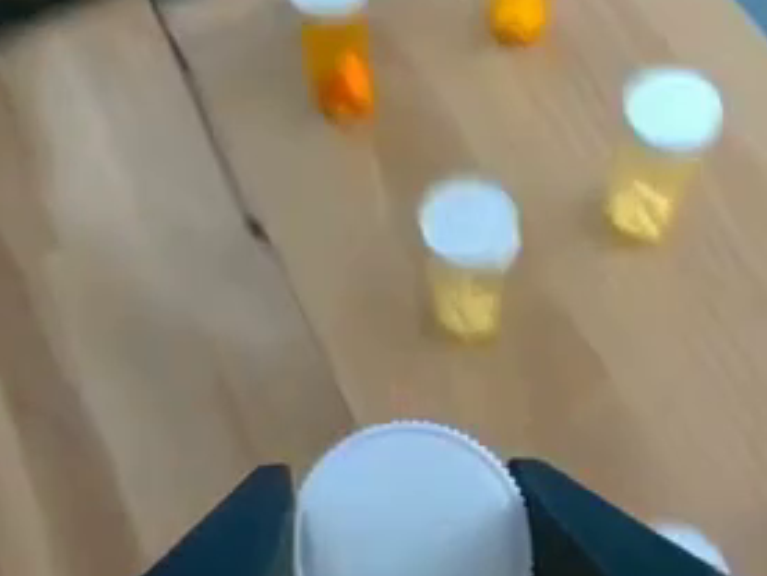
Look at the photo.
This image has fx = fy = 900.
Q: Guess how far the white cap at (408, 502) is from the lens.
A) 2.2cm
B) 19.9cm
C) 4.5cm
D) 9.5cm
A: D
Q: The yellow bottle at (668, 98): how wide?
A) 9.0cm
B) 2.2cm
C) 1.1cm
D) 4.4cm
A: B
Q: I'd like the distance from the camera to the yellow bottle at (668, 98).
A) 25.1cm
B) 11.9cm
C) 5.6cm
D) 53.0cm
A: A
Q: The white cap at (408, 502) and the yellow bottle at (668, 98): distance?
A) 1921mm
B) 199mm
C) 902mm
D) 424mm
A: B
